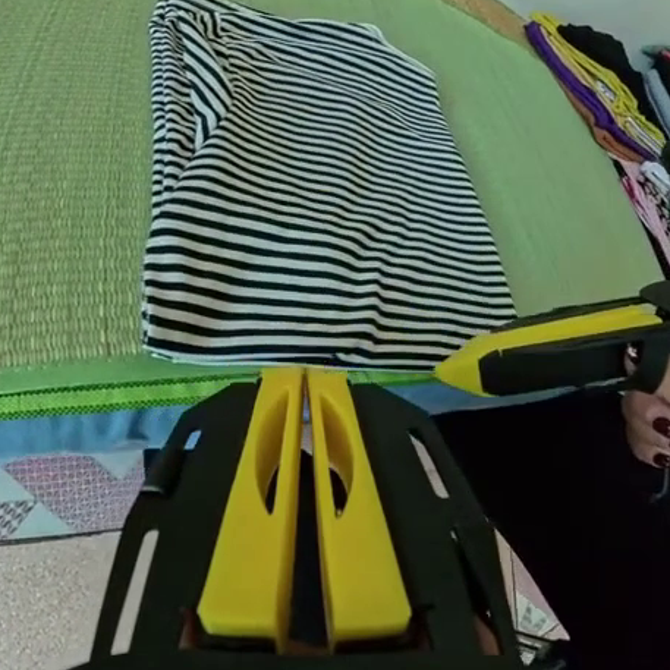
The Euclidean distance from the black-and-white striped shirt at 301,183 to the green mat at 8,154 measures 26.8 cm.
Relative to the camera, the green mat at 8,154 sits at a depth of 27.1 cm.
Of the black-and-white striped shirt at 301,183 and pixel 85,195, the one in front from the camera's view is pixel 85,195.
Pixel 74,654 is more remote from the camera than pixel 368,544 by 56.9 cm.
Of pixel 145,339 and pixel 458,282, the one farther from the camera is pixel 458,282.
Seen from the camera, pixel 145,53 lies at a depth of 38.2 cm.
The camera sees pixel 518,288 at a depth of 51.8 cm.
